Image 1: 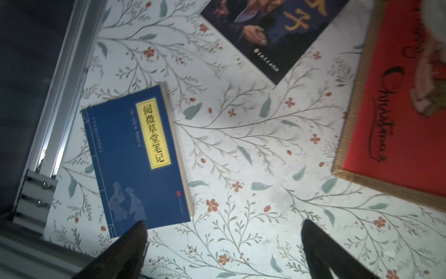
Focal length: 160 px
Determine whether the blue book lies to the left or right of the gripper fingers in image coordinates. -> left
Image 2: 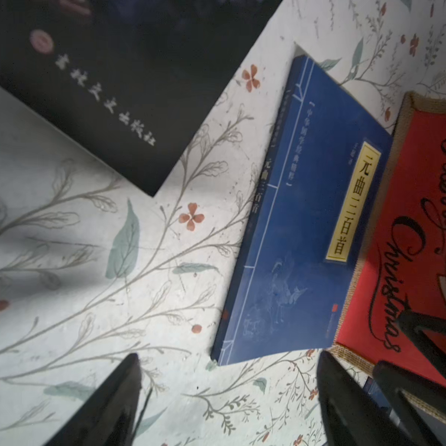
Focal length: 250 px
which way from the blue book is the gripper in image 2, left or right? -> left
